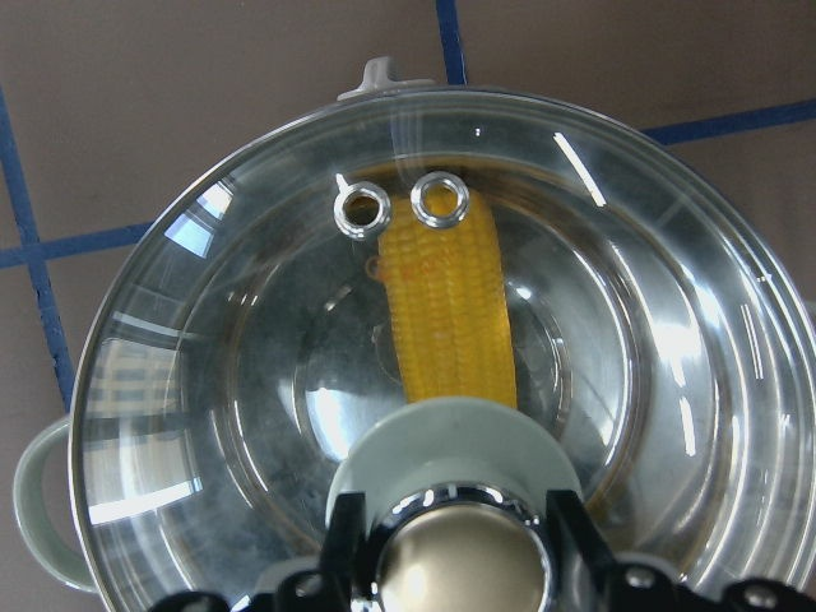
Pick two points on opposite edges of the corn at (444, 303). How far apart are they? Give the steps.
Physical size ≈ 4.6 cm
Endpoints: (390, 311), (504, 296)
Apparent size = √((504 - 390)² + (311 - 296)²) = 115 px
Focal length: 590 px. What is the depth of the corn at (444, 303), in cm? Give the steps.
Depth = focal length × physical size / apparent size = 590 × 4.6 / 115 = 23.6 cm
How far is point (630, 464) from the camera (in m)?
0.249
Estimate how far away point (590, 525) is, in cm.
13.3
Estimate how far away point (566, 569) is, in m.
0.136
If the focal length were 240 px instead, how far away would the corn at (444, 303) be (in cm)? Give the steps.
Depth = focal length × physical size / apparent size = 240 × 4.6 / 115 = 9.6 cm
